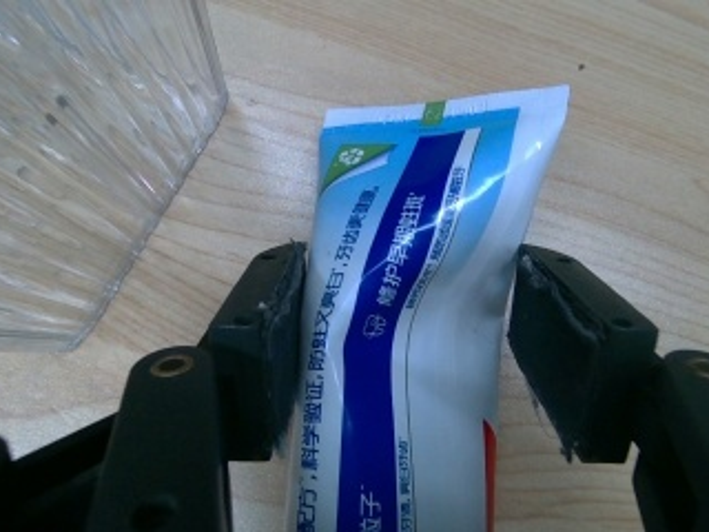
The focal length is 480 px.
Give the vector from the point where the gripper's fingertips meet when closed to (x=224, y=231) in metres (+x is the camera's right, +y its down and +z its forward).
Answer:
(-0.045, -0.015, 0.011)

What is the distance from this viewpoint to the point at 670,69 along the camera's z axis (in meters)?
0.138

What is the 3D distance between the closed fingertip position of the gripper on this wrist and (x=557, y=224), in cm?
4.7

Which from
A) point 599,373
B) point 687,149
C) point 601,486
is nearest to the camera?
point 599,373

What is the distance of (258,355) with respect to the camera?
70 millimetres

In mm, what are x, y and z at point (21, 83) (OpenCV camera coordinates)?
(-43, -24, 64)

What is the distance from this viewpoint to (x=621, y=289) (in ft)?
0.403

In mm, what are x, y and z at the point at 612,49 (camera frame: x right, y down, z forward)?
(77, -64, 139)

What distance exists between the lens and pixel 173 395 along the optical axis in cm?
6.1

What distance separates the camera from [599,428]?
72mm

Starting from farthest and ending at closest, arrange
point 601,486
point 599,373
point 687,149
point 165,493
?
1. point 687,149
2. point 601,486
3. point 599,373
4. point 165,493

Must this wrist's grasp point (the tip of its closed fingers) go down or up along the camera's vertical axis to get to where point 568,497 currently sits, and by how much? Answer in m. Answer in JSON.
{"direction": "down", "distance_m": 0.048}

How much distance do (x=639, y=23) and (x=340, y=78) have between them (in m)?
0.093

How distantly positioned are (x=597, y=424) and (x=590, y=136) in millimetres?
90

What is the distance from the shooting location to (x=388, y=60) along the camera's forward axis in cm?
13.5

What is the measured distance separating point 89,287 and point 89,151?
0.113 feet

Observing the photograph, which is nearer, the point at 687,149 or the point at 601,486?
the point at 601,486

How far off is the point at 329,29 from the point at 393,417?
11.0 cm

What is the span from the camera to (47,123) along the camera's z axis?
2.82 inches

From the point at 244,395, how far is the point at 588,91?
0.412ft

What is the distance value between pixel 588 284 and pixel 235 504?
8.8 centimetres

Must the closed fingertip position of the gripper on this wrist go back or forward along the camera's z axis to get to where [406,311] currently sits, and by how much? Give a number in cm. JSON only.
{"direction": "back", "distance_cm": 2.9}

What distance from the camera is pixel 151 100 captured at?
9.5 cm

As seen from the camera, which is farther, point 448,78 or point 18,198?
point 448,78

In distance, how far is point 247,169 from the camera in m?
0.126

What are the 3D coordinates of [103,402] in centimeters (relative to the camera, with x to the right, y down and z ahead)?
(-5.8, 3.1, 11.3)

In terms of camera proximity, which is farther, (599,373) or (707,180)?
(707,180)
